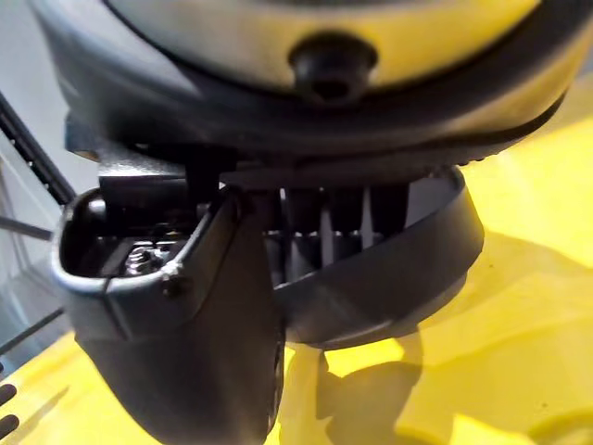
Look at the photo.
Looking at this photo, is pixel [317, 425] or pixel [264, 397] farther from where the picture was taken? pixel [317, 425]
Is pixel [370, 271] at a shallower depth than pixel [225, 348]? True or false? false
From where this photo was taken, how far away is pixel [219, 197]? 6.5 centimeters
What's the depth to pixel [321, 393]? 12.0 centimeters
Could you estimate how far pixel [274, 399] is from the camera? 7.7 centimeters
Give me the direct distance from pixel [370, 271] to pixel [225, 348]. 5.4 centimeters
